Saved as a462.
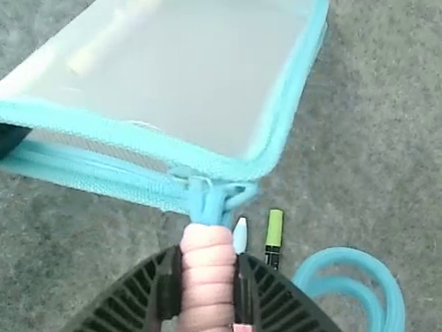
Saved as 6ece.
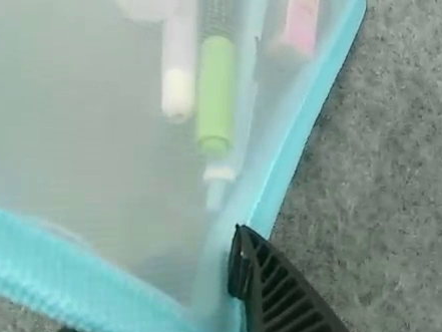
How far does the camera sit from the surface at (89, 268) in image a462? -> Maybe 0.301 m.
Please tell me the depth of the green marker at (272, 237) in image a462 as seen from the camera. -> The green marker at (272, 237) in image a462 sits about 0.312 m away.
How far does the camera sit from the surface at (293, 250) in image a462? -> Around 0.314 m.
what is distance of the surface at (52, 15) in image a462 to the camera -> Looks like 0.328 m.
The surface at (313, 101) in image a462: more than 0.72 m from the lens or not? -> Nope
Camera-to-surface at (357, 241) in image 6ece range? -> I'd estimate 0.195 m.
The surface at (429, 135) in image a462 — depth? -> 0.336 m.
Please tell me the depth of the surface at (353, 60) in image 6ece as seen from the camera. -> Approximately 0.205 m.
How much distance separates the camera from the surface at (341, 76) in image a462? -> It's roughly 0.338 m from the lens.
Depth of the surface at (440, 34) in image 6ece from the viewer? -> Its depth is about 0.212 m.
